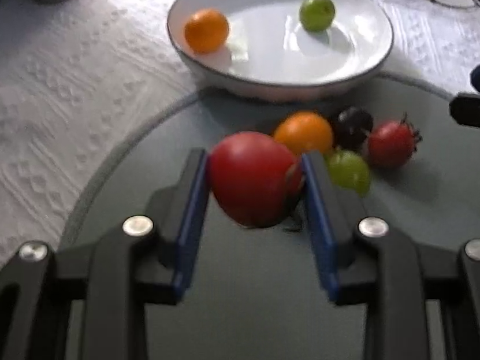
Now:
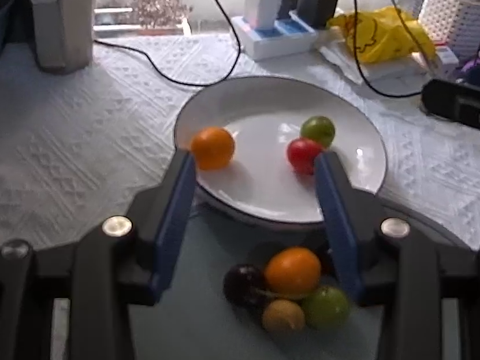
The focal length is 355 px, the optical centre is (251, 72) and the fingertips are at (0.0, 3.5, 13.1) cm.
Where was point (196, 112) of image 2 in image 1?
[189, 4]
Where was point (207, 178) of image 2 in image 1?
[201, 58]
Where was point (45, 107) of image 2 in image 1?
[42, 31]
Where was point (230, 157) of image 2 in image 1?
[226, 36]
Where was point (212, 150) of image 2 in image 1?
[205, 28]
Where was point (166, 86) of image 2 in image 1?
out of view
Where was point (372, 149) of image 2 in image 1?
[376, 21]
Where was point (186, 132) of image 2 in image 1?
[179, 20]
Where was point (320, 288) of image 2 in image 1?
[334, 151]
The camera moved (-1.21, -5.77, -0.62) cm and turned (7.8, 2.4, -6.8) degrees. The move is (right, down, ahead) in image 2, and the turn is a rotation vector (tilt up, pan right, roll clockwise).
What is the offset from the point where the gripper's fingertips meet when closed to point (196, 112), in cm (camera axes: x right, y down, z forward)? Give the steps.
In image 1: (189, 4)
Lens distortion: small
With the camera's turn undone = (189, 4) rotated by (-7.8, -2.4, 6.8) degrees = (180, 45)
Shift in y = 45 − 112 = -67 px
Pixels from centre = 45 − 72 = -27 px
Depth = (focal length × move down − pixels from centre × move ahead) ÷ shift = (355 × (-5.77) − (-27) × (-0.62)) ÷ (-67) = (-2048.35 − 16.74) ÷ (-67) = -2065.09 ÷ (-67) = 30.8 cm
Right of the camera ≈ -4.9 cm
Down from the camera ≈ 3.6 cm
From the fingertips = (right, down, depth) − fingertips = (-4.9, 3.6, 30.8) − (0.0, 3.5, 13.1) = (-4.9, 0.1, 17.7) cm
Would the fingertips close on that exact spot? no
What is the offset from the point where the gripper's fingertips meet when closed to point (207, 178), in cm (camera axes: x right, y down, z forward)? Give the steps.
In image 1: (201, 58)
Lens distortion: small
With the camera's turn undone = (201, 58) rotated by (-7.8, -2.4, 6.8) degrees = (185, 100)
Shift in y = 100 − 178 = -78 px
Pixels from centre = 100 − 72 = 28 px
Depth = (focal length × move down − pixels from centre × move ahead) ÷ shift = (355 × (-5.77) − 28 × (-0.62)) ÷ (-78) = (-2048.35 − (-17.36)) ÷ (-78) = -2030.99 ÷ (-78) = 26.0 cm
Right of the camera ≈ -3.4 cm
Down from the camera ≈ 8.0 cm
From the fingertips = (right, down, depth) − fingertips = (-3.4, 8.0, 26.0) − (0.0, 3.5, 13.1) = (-3.4, 4.5, 12.9) cm
Would the fingertips close on that exact spot? no
